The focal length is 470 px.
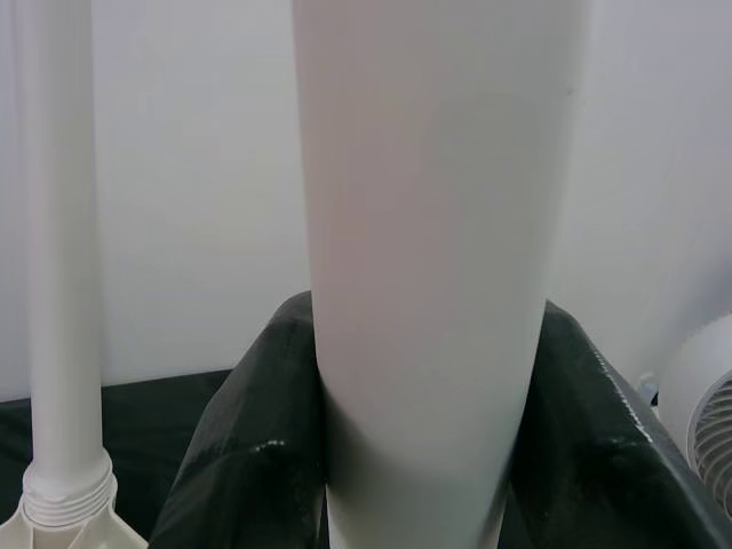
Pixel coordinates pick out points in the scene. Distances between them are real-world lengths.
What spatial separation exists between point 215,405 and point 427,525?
1.39 inches

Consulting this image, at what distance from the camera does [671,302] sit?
2.794 ft

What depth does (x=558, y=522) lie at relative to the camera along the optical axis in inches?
2.23

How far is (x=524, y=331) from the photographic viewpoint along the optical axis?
0.060m

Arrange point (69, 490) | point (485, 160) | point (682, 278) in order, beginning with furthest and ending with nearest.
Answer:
1. point (682, 278)
2. point (69, 490)
3. point (485, 160)

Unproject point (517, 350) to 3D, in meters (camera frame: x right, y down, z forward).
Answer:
(0.019, 0.011, 0.061)

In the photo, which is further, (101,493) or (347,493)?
(101,493)

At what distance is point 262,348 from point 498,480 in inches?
1.55

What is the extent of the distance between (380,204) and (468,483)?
41 millimetres

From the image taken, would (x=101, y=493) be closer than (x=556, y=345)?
No

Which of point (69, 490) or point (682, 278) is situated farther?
point (682, 278)

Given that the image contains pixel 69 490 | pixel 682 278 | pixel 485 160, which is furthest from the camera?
pixel 682 278

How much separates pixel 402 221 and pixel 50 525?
35.4cm

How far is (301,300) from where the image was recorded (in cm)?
7.7

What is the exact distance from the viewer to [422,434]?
2.40 inches

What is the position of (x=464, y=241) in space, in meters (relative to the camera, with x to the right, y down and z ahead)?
(0.011, -0.003, 0.054)

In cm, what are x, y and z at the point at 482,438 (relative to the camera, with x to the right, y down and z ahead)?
(1.5, 2.3, 6.2)

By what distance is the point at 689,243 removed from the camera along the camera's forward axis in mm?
820

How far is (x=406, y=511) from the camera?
0.066m

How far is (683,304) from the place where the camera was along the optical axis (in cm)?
86.1

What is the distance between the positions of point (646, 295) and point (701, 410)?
29.9 cm

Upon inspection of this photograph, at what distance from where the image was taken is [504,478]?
69 mm
